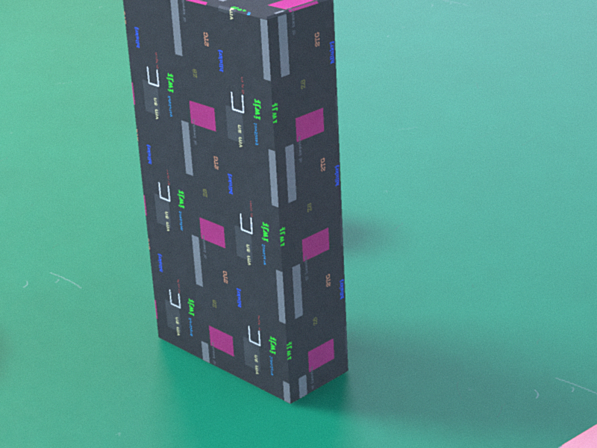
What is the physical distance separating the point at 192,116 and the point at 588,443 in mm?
203

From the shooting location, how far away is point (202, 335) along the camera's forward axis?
60.6 centimetres

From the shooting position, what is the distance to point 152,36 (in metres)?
0.56

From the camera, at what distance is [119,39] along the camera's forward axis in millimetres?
1074

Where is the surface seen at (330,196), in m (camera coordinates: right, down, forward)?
(0.013, -0.011, 0.558)

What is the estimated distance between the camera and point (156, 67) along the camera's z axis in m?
0.56

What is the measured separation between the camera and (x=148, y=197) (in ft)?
1.97

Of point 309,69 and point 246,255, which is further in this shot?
point 246,255

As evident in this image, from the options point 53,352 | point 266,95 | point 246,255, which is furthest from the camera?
point 53,352

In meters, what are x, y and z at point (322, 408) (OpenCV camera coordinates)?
(0.010, 0.077, 0.572)

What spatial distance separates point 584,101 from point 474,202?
0.18 metres

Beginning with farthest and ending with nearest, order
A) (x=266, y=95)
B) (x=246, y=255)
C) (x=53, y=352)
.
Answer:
(x=53, y=352), (x=246, y=255), (x=266, y=95)

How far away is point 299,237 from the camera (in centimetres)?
55.1

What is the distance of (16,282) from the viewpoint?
694 millimetres

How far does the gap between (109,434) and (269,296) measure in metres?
0.09

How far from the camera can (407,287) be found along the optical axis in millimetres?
668

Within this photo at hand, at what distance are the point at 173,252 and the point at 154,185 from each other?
31 millimetres

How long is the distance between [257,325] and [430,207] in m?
0.21

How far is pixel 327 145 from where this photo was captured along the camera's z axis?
54.8 centimetres

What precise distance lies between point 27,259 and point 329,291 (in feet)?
0.70

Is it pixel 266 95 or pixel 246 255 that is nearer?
pixel 266 95

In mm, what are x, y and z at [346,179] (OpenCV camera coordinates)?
(28, -26, 795)
